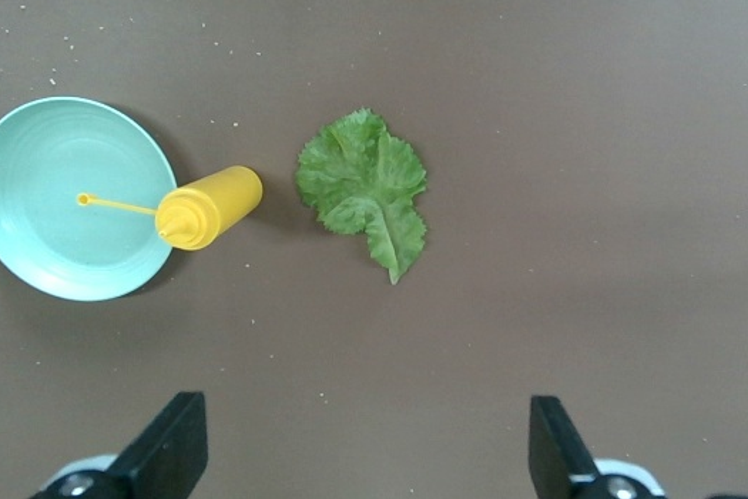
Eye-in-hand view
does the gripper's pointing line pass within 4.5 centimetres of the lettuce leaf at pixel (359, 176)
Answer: No
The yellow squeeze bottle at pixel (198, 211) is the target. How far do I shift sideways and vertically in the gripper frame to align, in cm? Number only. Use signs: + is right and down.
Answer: (-14, -3)
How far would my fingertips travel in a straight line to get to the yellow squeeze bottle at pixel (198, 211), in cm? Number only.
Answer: 28
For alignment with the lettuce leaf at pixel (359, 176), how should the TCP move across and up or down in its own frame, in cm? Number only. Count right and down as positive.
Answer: (-3, -5)
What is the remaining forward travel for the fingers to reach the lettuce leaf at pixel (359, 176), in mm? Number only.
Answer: 379
